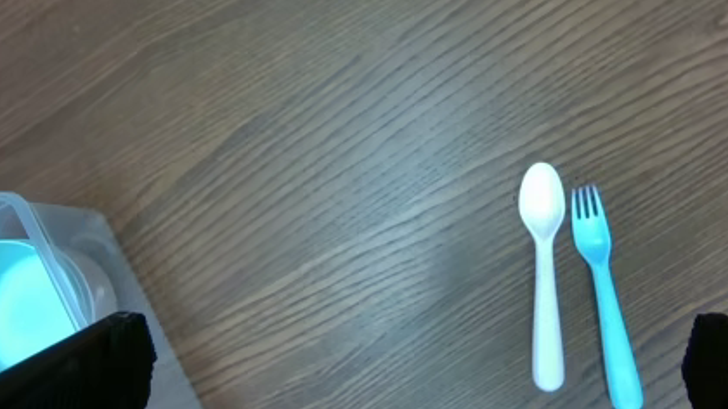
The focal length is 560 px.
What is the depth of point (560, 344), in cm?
39.7
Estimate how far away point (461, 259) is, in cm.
41.7
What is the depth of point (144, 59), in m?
0.465
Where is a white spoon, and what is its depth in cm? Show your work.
Location: (543, 193)
Edges: (541, 163), (541, 389)
Apparent size = 389 - 163 = 226 px
True size: about 15.8 cm
Depth = focal length * true size / apparent size = 560 * 15.8 / 226 = 39.2 cm
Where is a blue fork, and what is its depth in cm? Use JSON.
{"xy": [590, 219], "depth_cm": 40.4}
